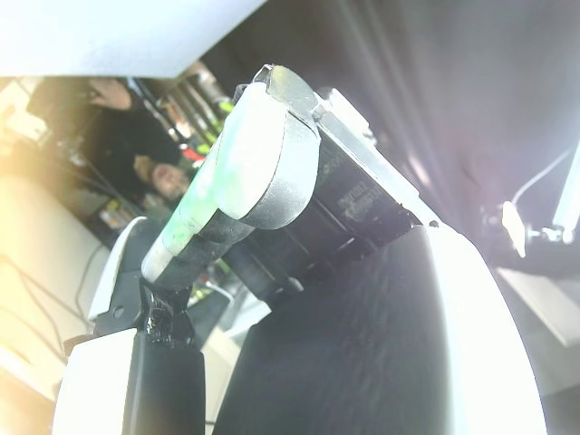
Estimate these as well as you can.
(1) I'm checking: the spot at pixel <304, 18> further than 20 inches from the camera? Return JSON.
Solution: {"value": true}
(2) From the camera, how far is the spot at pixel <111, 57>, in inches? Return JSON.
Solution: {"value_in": 15.1}
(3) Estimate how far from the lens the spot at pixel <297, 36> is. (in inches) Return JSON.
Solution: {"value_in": 26.7}
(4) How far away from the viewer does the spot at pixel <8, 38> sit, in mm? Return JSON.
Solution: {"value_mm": 246}
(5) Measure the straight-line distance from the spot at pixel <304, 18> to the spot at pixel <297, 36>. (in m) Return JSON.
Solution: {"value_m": 0.038}
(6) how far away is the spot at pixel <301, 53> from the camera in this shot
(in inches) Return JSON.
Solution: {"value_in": 27.6}
